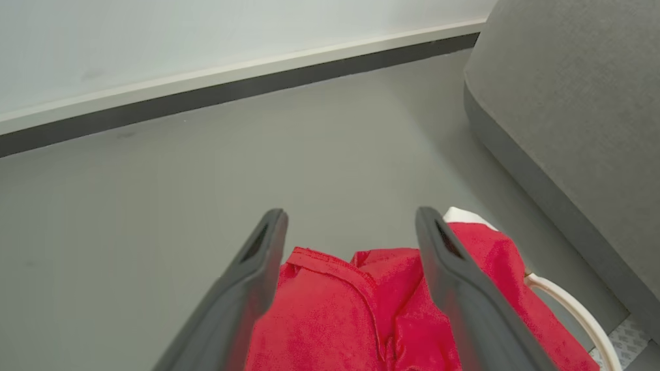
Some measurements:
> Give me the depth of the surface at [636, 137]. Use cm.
approx. 30.2 cm
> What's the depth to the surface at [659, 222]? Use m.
approx. 0.302 m
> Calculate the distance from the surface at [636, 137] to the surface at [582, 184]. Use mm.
approx. 83 mm
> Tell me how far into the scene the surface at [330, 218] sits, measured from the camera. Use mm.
approx. 480 mm
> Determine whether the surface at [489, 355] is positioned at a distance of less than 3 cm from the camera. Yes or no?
no
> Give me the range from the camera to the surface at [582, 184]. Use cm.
approx. 37.0 cm
